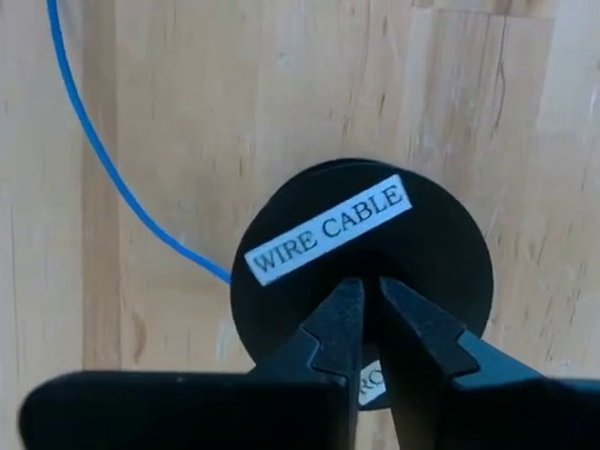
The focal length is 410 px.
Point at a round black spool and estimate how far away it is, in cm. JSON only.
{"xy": [441, 255], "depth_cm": 10.6}
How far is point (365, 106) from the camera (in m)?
0.127
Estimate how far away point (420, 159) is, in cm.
13.0
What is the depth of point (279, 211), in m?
0.106
